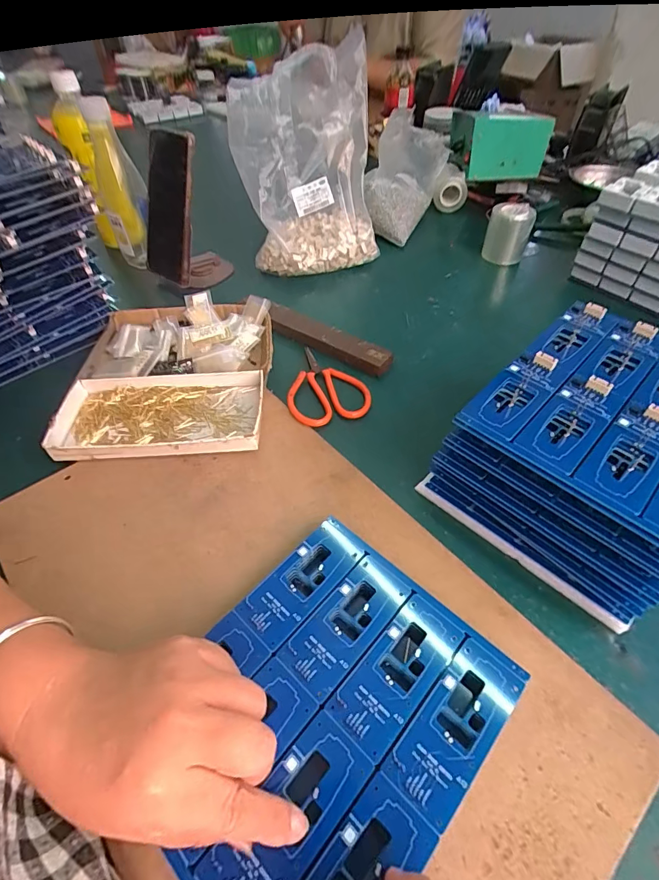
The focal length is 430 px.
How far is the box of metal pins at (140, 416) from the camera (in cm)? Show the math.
Edge pixels: (50, 422), (261, 411)
True size: about 20.3 cm
Apparent size = sqrt((261 - 50)^2 + (422 - 411)^2) = 211 px
Distance from the camera = focal length * true size / apparent size = 430 * 20.3 / 211 = 41.4 cm
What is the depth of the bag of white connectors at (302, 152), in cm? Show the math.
Edge pixels: (296, 50), (310, 275)
True size: about 30.0 cm
Apparent size = sqrt((310 - 296)^2 + (275 - 50)^2) = 225 px
Distance from the camera = focal length * true size / apparent size = 430 * 30.0 / 225 = 57.3 cm
